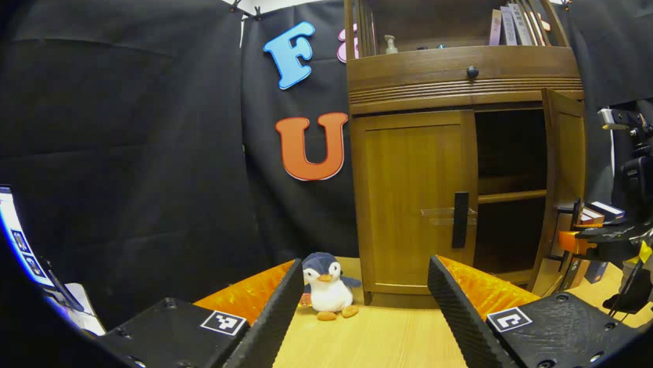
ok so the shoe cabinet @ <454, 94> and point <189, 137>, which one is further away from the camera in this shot point <189, 137>
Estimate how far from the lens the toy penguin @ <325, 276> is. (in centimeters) 56.6cm
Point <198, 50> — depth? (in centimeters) 76.4cm
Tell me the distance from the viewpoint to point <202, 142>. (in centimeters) 83.9cm
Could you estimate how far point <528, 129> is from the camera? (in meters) 0.593m
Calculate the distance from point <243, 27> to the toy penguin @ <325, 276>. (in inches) 47.6in
